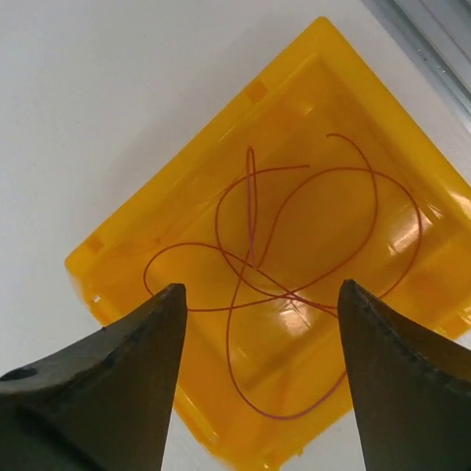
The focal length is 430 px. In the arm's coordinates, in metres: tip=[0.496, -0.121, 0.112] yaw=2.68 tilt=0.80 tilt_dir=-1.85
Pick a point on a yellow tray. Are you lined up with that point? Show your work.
Yellow tray: pixel (315, 117)
Spot straight below the gripper: (293, 256)
Offset right in the image ≈ 0.011 m
Offset up in the image ≈ 0.076 m
Image right, in the arm's axes = (cos(yaw), sin(yaw)) = (cos(2.68), sin(2.68)) = (-0.895, 0.445)
Image up, in the arm's axes = (-sin(yaw), cos(yaw)) = (-0.445, -0.895)
Move = offset right × image right + offset up × image up = 0.011 × (-0.895, 0.445) + 0.076 × (-0.445, -0.895) = (-0.044, -0.063) m
Goal = tip + move = (0.496, -0.121) + (-0.044, -0.063) = (0.452, -0.184) m
Length of the move = √((-0.044)² + (-0.063)²) = 0.077 m
Lined up (within 0.02 m)? 0.077 ≥ 0.02, so no
